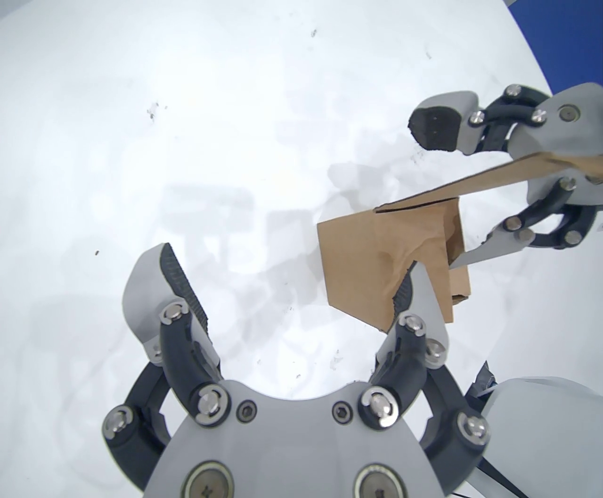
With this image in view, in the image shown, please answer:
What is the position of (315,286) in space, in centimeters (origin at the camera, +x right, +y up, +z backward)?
(2.0, -2.9, -21.1)

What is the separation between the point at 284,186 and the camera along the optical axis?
0.202m

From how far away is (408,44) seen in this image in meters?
0.252

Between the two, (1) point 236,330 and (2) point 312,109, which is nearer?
(1) point 236,330

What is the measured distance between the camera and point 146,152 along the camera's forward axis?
16.6cm

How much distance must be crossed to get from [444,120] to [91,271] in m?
0.272

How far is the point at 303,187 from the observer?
208 mm

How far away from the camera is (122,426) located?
0.201ft

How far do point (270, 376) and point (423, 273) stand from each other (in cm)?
15.7

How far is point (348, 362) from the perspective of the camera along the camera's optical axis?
0.222 meters

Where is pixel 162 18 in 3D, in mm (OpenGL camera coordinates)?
(-108, 194, -167)

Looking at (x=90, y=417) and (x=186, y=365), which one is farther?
(x=90, y=417)

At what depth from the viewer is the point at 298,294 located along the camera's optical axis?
0.674 feet

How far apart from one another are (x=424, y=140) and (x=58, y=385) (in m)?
0.335

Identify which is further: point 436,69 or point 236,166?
point 436,69

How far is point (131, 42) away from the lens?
160 millimetres

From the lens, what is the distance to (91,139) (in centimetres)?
15.3

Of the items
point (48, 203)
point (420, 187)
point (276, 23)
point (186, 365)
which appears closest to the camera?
point (186, 365)

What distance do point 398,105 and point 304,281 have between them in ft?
0.733

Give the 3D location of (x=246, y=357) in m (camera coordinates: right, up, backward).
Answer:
(-0.040, -0.087, -0.190)

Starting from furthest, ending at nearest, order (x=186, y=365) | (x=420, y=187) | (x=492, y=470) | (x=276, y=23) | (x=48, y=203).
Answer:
(x=492, y=470)
(x=420, y=187)
(x=276, y=23)
(x=48, y=203)
(x=186, y=365)

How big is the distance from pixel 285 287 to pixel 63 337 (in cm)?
16.7

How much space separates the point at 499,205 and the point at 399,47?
0.814 ft
